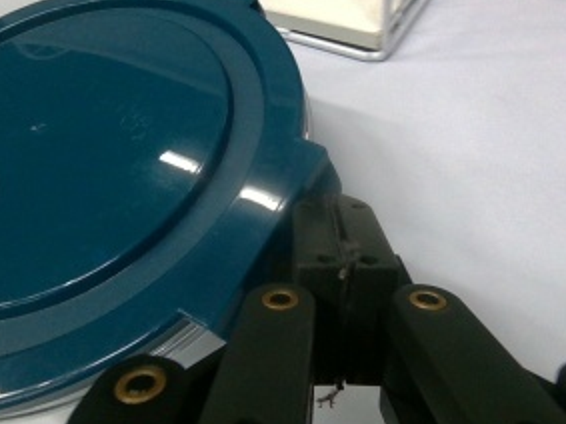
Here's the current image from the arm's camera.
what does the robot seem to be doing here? gripping a container's lid
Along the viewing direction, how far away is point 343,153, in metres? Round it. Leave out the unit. 0.19
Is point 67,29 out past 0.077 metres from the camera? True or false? true
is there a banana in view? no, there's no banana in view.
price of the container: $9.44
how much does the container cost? the container costs $9.44.
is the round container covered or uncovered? it's covered.
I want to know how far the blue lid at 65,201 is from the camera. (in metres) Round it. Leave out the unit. 0.10
